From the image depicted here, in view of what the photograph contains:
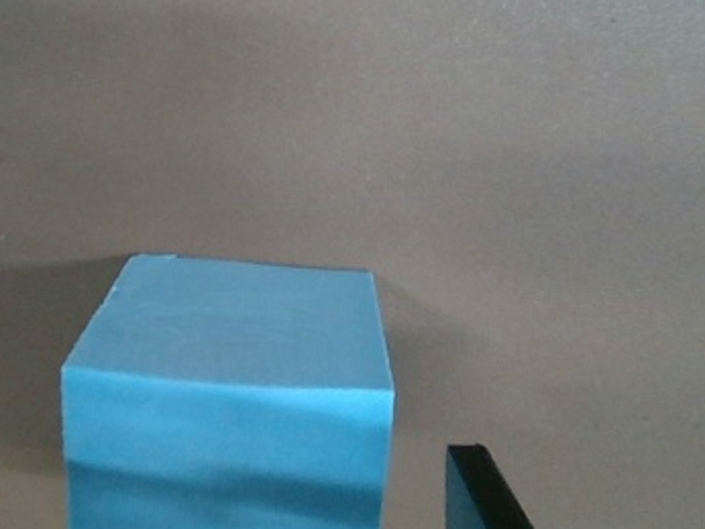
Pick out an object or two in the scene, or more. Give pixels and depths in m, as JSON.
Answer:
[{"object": "blue block", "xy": [229, 495], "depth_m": 0.141}]

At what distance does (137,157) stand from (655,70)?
0.121m

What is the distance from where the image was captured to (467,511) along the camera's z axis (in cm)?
14.2

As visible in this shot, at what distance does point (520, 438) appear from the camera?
0.216 metres

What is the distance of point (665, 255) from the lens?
7.83 inches

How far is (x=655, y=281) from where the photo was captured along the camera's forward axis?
0.201 meters

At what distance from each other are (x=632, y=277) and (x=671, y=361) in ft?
0.083

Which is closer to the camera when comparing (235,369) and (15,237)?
(235,369)

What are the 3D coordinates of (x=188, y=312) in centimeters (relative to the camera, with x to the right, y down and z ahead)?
(-3.4, 1.0, 16.2)

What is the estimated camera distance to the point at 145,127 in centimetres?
18.0

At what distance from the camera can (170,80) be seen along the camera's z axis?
0.580ft

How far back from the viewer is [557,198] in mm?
192

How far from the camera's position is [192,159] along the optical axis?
18.4 centimetres

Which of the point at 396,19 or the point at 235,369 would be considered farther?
the point at 396,19

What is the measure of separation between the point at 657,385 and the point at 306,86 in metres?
0.117

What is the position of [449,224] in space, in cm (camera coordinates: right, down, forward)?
(2.3, -1.0, 19.3)

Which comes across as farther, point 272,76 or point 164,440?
point 272,76

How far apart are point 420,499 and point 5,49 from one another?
0.157 meters
